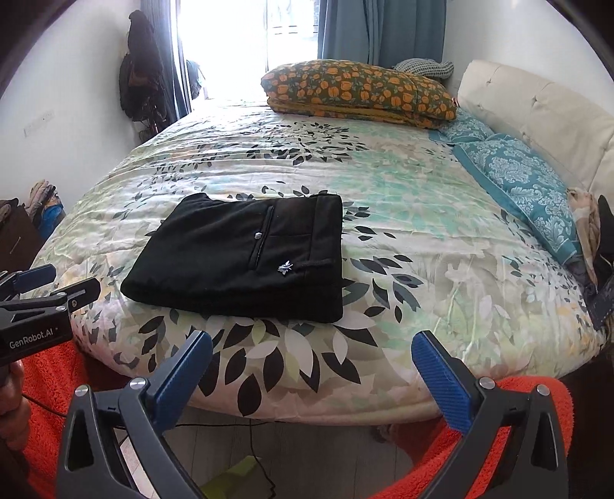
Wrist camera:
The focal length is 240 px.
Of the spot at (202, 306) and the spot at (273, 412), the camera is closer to the spot at (273, 412).
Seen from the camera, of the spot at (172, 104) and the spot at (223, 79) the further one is the spot at (223, 79).
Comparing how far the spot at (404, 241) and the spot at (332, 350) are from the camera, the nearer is the spot at (332, 350).
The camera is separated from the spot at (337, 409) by 0.229 metres.
